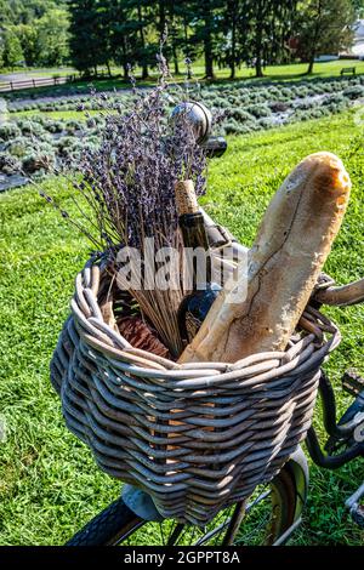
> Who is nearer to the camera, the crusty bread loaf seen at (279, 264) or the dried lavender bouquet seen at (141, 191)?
The crusty bread loaf.
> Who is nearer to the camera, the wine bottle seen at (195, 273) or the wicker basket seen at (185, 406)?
The wicker basket.
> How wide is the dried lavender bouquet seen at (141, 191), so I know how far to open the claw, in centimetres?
17.7 centimetres.
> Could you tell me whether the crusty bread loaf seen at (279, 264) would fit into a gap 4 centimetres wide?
No.
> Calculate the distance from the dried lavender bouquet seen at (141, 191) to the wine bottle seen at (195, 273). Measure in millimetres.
142 millimetres.
